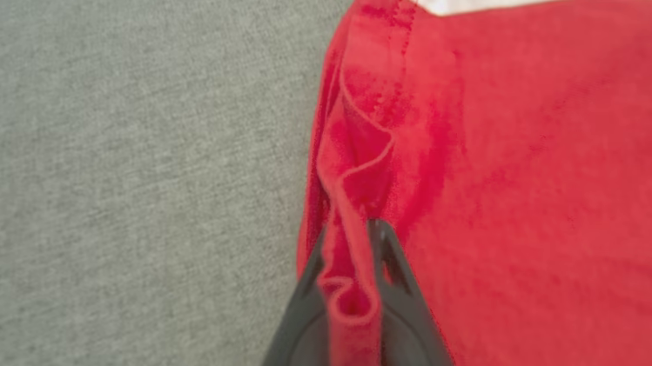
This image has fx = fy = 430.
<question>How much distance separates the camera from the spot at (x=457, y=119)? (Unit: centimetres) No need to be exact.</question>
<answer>12</answer>
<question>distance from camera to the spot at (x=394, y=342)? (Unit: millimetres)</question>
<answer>70</answer>
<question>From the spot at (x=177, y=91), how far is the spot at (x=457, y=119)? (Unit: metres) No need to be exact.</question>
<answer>0.09</answer>
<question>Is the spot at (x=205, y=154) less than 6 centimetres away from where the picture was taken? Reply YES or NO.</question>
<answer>NO.</answer>
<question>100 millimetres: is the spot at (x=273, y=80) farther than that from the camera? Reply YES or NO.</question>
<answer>YES.</answer>
